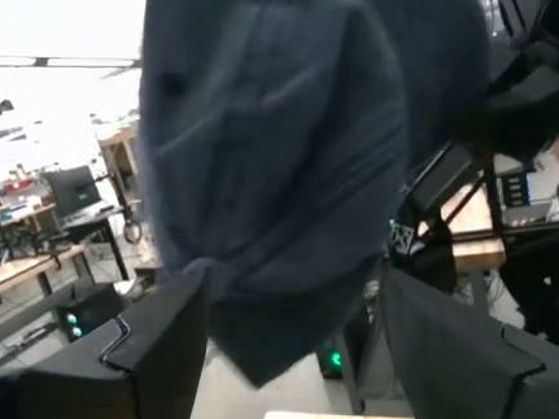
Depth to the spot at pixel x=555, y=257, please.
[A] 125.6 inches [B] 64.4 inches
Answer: [B] 64.4 inches
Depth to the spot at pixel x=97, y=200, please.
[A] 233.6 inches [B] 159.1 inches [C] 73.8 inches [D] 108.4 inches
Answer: [B] 159.1 inches
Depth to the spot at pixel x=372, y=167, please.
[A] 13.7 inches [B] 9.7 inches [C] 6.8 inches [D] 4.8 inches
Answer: [C] 6.8 inches
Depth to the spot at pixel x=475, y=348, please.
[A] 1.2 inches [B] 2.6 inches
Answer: [B] 2.6 inches
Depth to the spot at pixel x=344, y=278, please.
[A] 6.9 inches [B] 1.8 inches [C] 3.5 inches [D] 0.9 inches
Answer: [A] 6.9 inches
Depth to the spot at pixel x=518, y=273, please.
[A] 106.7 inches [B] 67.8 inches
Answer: [B] 67.8 inches
